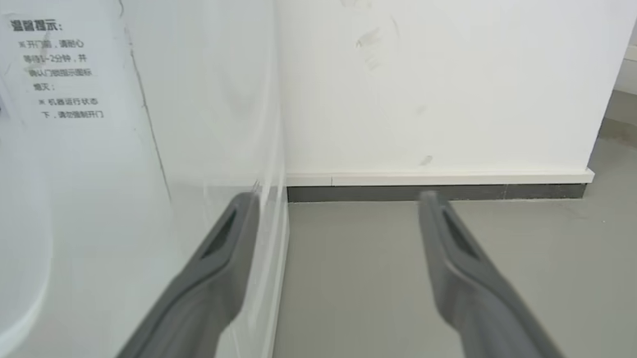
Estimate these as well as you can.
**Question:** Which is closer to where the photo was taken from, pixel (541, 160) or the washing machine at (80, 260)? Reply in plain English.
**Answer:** Pixel (541, 160) and the washing machine at (80, 260) differ in depth, and the closer of them is the washing machine at (80, 260).

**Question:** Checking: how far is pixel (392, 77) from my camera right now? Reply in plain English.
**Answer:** In camera coordinates, pixel (392, 77) has a depth of 0.812 m.

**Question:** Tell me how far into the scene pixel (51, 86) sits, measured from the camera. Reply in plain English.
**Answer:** The depth at pixel (51, 86) is 0.194 m.

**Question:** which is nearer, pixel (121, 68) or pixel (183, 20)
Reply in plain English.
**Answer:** Of pixel (121, 68) and pixel (183, 20), nearest the camera position is pixel (121, 68).

